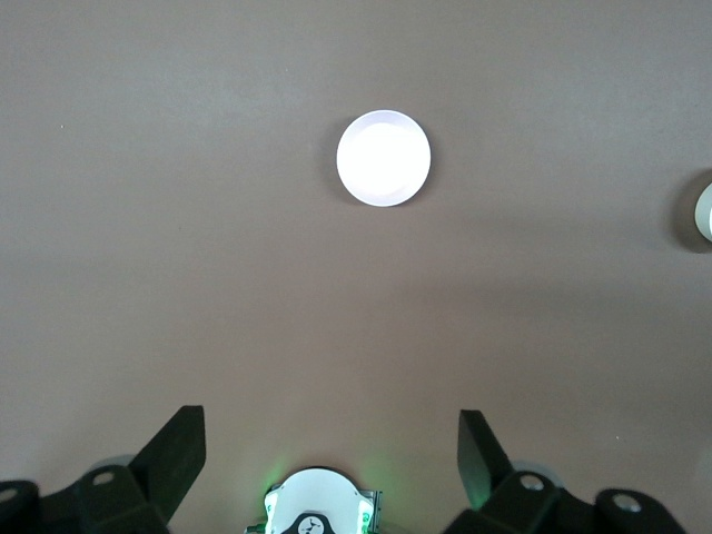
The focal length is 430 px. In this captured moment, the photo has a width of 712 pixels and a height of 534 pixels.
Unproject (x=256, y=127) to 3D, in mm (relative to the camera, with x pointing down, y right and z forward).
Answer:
(-198, -141, 590)

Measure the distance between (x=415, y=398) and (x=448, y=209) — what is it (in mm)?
305

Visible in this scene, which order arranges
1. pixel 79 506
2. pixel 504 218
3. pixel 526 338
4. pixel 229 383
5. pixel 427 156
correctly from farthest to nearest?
1. pixel 229 383
2. pixel 526 338
3. pixel 504 218
4. pixel 427 156
5. pixel 79 506

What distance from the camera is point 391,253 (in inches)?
24.81

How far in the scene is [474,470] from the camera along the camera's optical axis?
129 mm

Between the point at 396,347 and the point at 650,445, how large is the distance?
0.45 metres

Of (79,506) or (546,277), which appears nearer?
(79,506)

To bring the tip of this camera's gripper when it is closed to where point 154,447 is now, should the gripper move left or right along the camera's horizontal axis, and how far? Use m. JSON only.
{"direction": "left", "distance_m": 0.048}

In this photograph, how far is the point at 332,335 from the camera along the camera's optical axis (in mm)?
670

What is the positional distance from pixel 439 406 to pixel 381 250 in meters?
0.27

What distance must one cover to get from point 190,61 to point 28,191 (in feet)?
1.03

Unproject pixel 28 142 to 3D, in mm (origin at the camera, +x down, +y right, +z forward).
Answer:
(-184, -472, 609)

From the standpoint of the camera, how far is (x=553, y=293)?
0.63 m

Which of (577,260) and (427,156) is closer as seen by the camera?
(427,156)

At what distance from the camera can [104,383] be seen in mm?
712

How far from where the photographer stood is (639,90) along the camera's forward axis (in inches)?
21.86

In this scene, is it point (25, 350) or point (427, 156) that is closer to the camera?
point (427, 156)

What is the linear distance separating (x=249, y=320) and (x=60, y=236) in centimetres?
31.1

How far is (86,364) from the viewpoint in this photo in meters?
0.70

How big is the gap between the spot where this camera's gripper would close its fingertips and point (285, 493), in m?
0.64

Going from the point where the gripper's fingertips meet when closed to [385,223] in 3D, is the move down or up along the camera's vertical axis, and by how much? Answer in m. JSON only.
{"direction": "up", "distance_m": 0.132}

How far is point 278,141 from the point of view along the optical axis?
59.5cm

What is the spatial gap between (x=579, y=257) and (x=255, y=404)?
1.809 ft

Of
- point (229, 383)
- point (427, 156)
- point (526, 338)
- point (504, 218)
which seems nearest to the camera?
point (427, 156)

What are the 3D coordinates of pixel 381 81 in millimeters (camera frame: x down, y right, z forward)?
(-251, 29, 568)

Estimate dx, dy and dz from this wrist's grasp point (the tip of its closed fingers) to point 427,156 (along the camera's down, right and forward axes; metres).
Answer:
(-0.215, 0.101, 0.407)

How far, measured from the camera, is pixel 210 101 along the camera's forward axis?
0.58 meters
